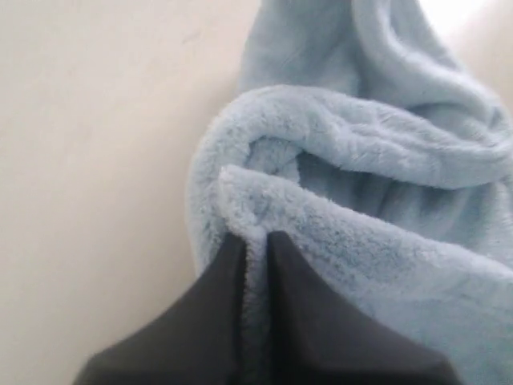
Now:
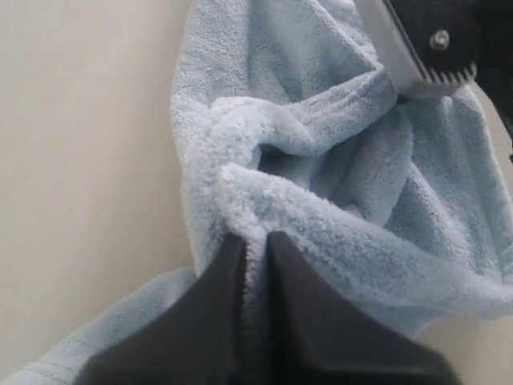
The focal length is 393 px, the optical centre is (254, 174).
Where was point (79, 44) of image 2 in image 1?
[88, 176]
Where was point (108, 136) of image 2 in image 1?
[131, 310]
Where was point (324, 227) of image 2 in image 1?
moved
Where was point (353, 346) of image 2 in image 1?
on the gripper
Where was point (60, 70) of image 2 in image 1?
[63, 214]
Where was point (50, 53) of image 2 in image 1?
[49, 191]
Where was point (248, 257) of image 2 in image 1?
moved
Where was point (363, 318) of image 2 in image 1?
on the gripper
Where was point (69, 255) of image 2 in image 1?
out of view
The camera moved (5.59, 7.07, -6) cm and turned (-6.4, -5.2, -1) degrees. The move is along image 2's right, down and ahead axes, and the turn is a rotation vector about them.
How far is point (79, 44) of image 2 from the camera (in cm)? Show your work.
Same point in image 1: (88, 176)
Lens distortion: small
Without the rotation = (88, 176) rotated by (6.4, 5.2, 1) degrees = (128, 130)
Shift in y = 130 - 44 = 86 px
Pixels from centre = 130 - 174 = -44 px
Depth = (focal length × move down - pixels from centre × move ahead) / shift = (393 × 7.07 - (-44) × (-6)) / 86 = (2778.51 - 264) / 86 = 2514.51 / 86 = 29.2 cm
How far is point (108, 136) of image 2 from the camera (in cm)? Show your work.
Same point in image 1: (131, 310)
Lens distortion: small
Without the rotation = (131, 310) rotated by (6.4, 5.2, 1) degrees = (170, 258)
Shift in y = 258 - 136 = 122 px
Pixels from centre = 258 - 174 = 84 px
Depth = (focal length × move down - pixels from centre × move ahead) / shift = (393 × 7.07 - 84 × (-6)) / 122 = (2778.51 - (-504)) / 122 = 3282.51 / 122 = 26.9 cm
